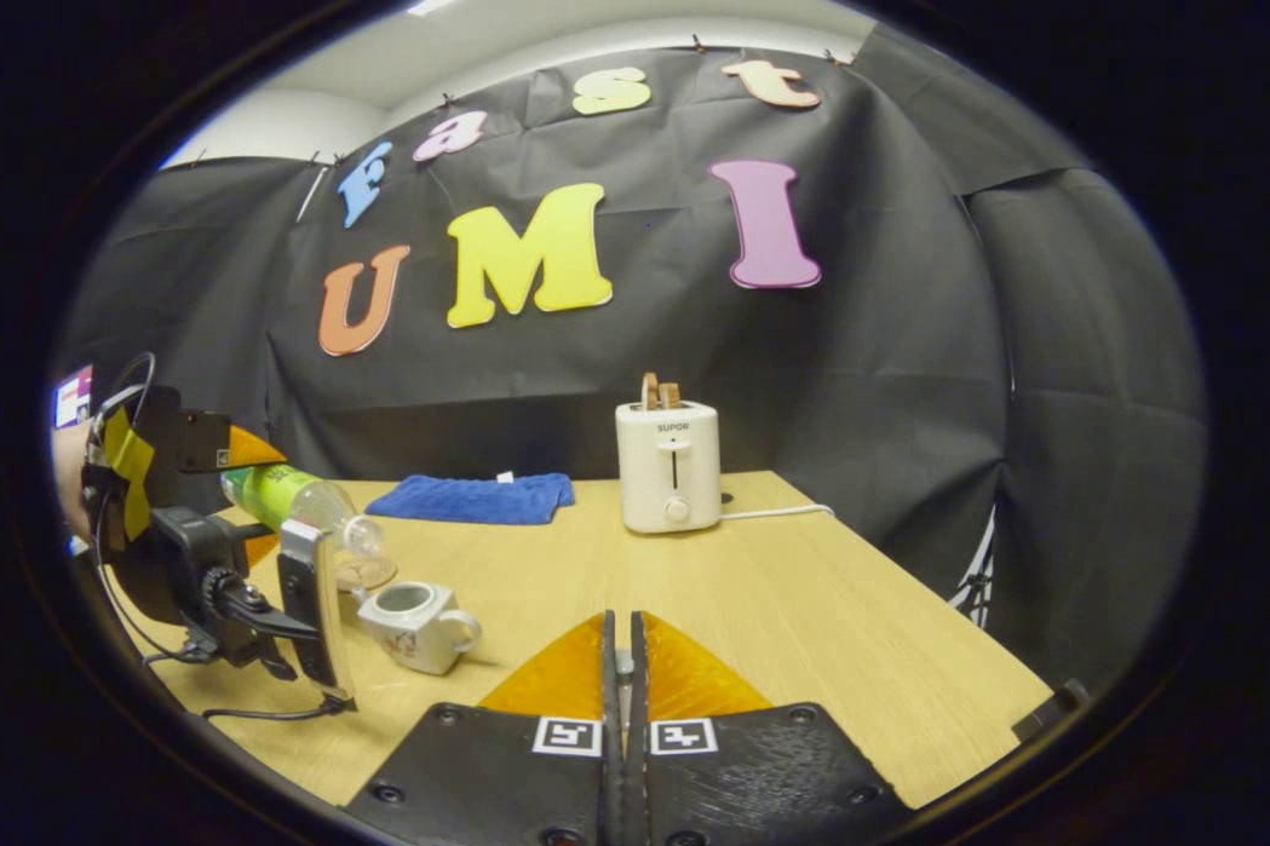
Pushed sideways the long way to the frame's border, which border does the white teapot hit, left or right?
Answer:
right
In a mirror-image copy of the picture, is the white teapot farther right than the white toaster?
Answer:
yes
With one ping from a sonar on the camera, would it pick up the echo off the white toaster before the one off the white teapot?
Answer:
no
A time-of-flight sensor at the camera times light round trips. Which gives the shorter round trip: the white toaster or the white teapot?
Answer:
the white teapot
